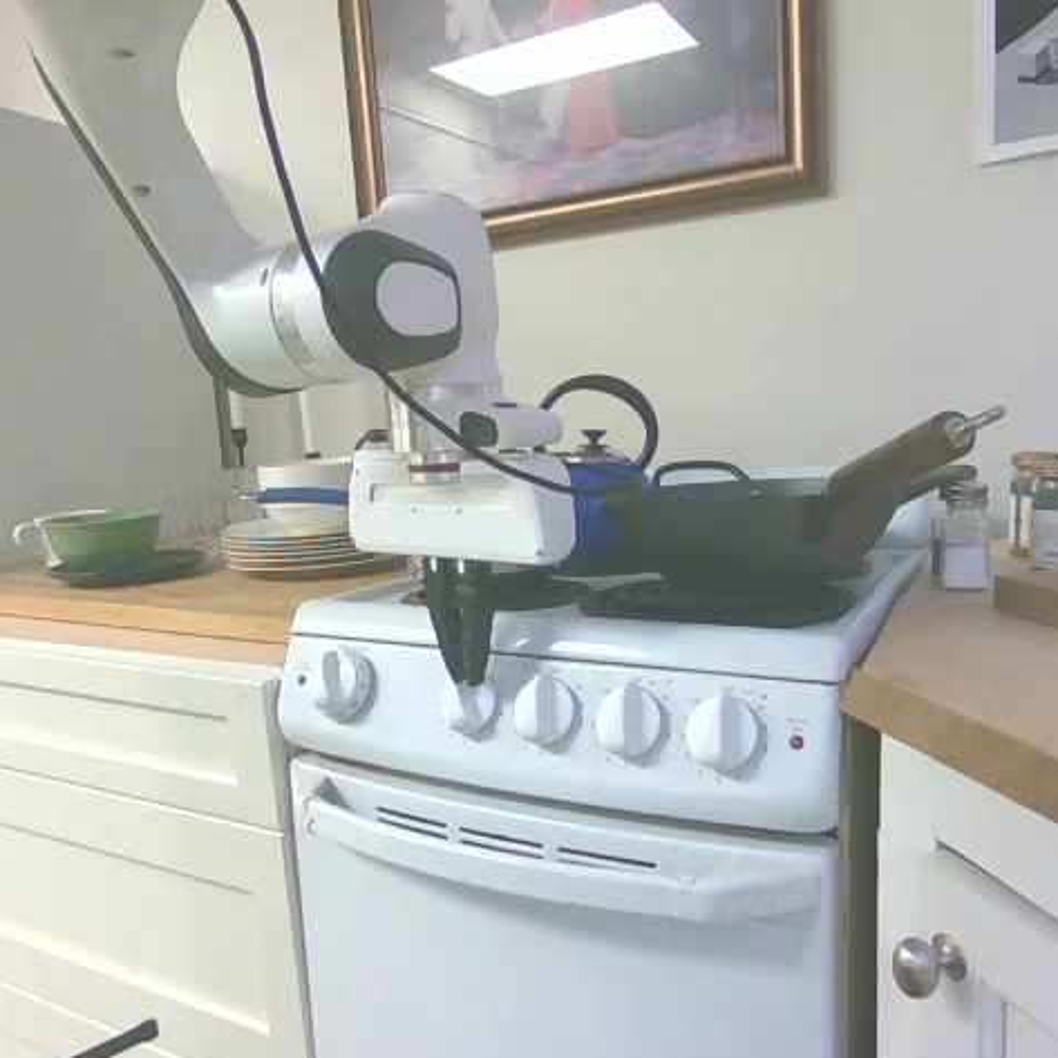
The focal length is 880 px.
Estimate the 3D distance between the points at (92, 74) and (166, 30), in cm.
4.8
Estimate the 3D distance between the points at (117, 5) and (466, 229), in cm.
23.8
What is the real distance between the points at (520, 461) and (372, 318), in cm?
13.2
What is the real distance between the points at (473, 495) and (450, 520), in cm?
2.8
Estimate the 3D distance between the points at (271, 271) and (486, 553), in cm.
23.0
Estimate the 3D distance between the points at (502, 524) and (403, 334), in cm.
14.7
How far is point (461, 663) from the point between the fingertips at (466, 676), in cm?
1.9
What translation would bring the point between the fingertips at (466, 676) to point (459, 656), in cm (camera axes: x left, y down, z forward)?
0.3, -1.7, -1.5
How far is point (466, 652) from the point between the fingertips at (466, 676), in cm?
2.9
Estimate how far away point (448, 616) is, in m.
0.666
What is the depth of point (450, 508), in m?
0.639
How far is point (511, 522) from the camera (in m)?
0.608
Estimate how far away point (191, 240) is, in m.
0.557
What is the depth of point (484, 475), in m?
0.612
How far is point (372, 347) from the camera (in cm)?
53.1
